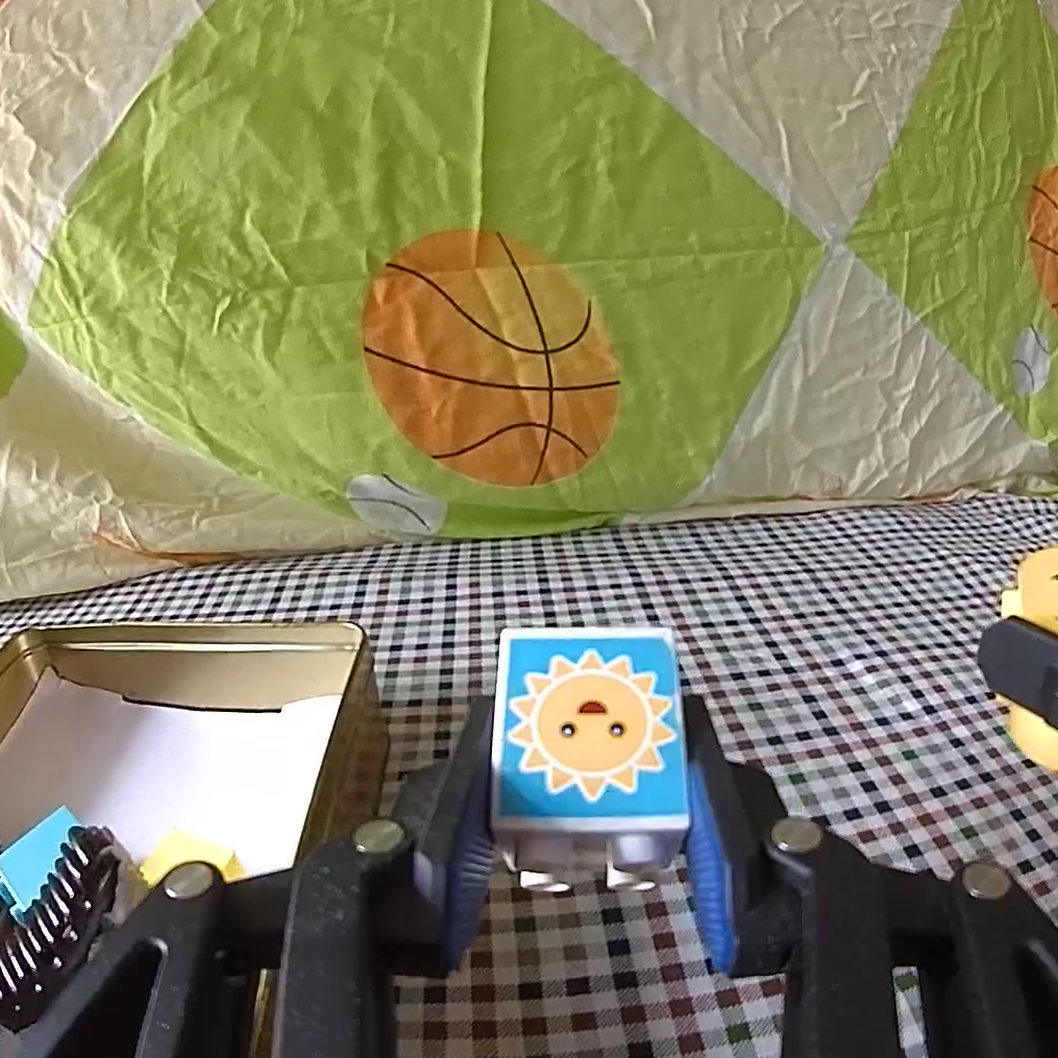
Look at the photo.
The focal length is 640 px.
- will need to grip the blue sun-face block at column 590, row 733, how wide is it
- Approximately 3.1 centimetres
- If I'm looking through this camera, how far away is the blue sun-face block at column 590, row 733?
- Approximately 10.0 centimetres
